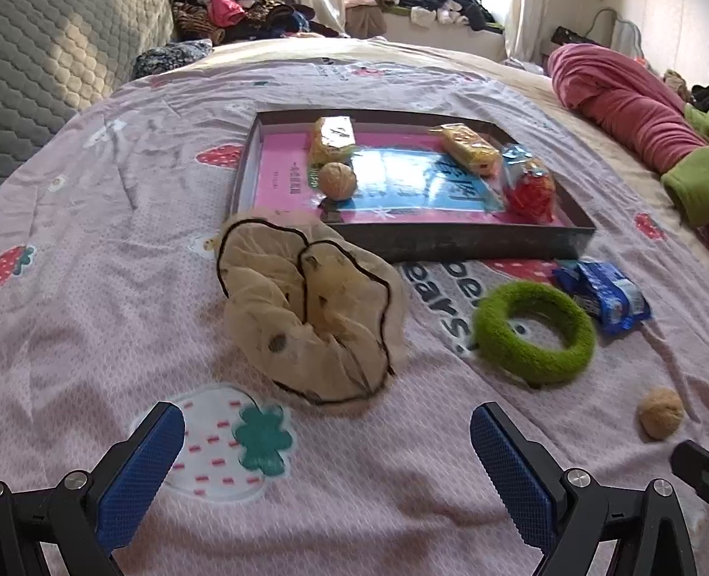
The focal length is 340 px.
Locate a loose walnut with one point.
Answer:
(659, 414)

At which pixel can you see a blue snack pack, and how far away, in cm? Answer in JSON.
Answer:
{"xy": [606, 295], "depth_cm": 19.7}

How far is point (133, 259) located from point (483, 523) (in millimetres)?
272

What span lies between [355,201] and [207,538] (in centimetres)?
25.9

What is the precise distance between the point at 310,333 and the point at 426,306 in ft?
0.29

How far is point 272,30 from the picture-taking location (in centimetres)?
137.3

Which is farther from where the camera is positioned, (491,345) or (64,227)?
(64,227)

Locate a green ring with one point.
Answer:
(531, 332)

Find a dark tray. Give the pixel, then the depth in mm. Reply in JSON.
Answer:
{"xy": [474, 244], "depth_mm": 240}

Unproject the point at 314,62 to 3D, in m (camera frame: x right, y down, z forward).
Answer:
(-0.085, -0.535, 0.685)

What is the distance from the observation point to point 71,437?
0.12 meters

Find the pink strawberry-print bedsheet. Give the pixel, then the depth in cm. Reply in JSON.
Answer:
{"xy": [58, 314], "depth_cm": 16.9}

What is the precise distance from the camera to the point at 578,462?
0.435ft

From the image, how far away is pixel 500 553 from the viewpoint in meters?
0.10

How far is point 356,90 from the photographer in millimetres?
500

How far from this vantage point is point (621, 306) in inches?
7.52

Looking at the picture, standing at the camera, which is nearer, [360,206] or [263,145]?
[360,206]

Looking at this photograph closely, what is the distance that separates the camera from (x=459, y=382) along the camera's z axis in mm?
171

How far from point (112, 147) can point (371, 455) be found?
1.569 feet

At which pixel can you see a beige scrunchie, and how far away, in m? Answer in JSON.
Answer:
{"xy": [307, 308], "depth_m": 0.169}

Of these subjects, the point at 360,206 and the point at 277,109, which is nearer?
the point at 360,206

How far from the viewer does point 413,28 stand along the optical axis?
6.955 ft

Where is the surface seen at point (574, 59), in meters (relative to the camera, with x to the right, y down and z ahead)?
(0.619, -0.634, 0.647)
